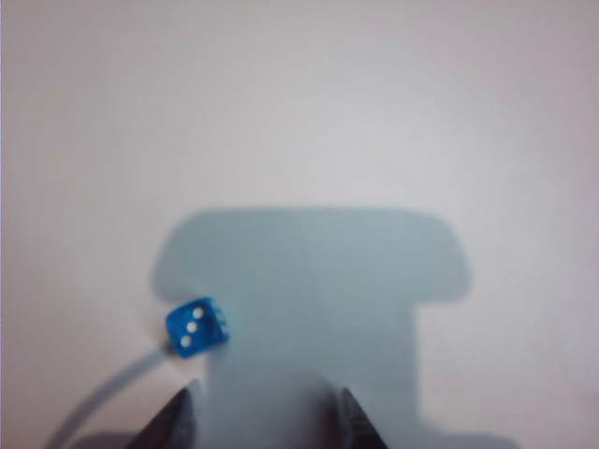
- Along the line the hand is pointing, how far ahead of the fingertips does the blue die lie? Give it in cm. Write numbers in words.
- One centimetre
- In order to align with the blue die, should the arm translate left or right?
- Left
